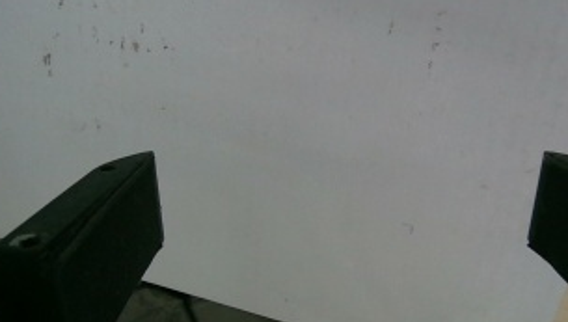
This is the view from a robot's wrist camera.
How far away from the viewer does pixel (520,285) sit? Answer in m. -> The range from the camera to pixel (520,285) is 0.254 m.
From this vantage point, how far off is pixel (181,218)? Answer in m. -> The distance between the lens and pixel (181,218) is 0.308 m.
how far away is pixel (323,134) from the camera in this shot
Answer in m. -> In this image, the depth of pixel (323,134) is roughly 0.261 m.
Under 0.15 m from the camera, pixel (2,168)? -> no
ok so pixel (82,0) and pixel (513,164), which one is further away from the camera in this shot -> Ranking pixel (82,0) and pixel (513,164) by depth, the farther comes out as pixel (82,0).
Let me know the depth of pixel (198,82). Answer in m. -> The estimated depth of pixel (198,82) from the camera is 0.274 m.
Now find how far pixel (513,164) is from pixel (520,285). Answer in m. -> Between pixel (520,285) and pixel (513,164), the distance is 0.082 m.
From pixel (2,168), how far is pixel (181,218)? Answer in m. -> Between pixel (2,168) and pixel (181,218), the distance is 0.160 m.
